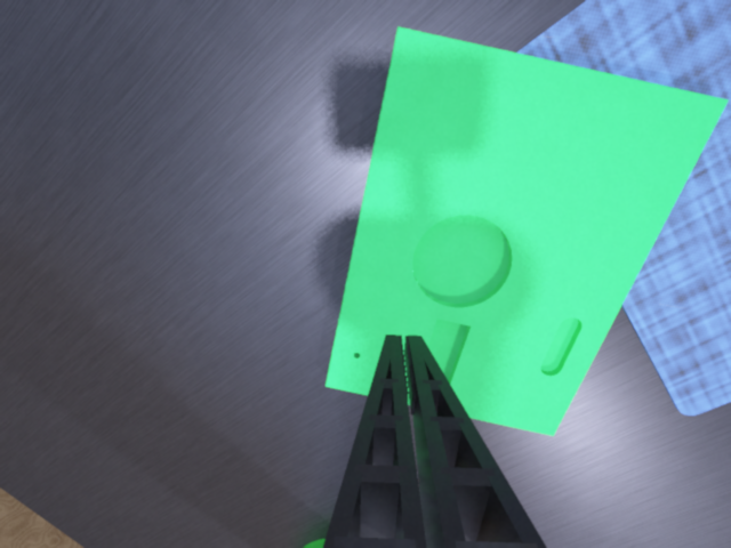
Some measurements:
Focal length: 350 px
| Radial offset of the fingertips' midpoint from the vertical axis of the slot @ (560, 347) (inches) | 4.3 |
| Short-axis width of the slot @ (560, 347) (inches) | 0.5 |
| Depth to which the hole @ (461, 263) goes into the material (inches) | 0.2 |
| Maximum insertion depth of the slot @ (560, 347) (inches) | 0.2 |
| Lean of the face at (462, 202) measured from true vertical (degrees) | 90 |
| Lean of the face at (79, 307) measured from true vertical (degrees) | 90 |
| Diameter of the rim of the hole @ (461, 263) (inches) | 2.1 |
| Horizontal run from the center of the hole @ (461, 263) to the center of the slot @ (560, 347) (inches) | 3.1 |
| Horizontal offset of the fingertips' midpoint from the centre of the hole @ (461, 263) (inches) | 1.3 |
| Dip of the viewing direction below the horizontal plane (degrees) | 69 |
